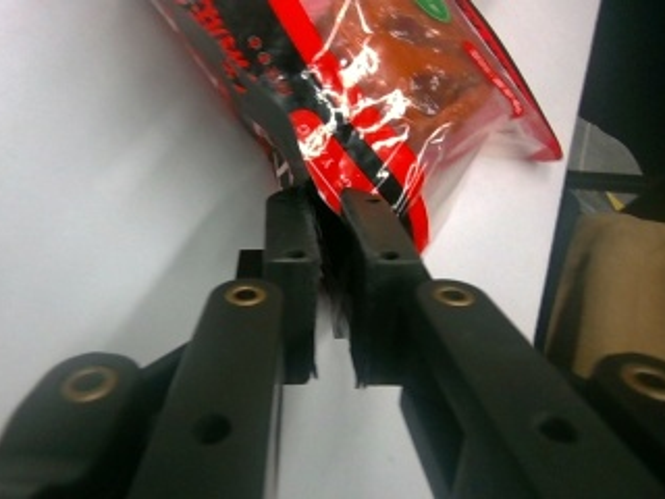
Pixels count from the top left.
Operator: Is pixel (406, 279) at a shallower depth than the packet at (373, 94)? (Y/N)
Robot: Y
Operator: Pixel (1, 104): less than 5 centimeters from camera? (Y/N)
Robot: N
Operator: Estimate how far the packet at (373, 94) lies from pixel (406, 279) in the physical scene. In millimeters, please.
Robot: about 60 millimeters
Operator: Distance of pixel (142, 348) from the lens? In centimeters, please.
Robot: about 9.1 centimeters
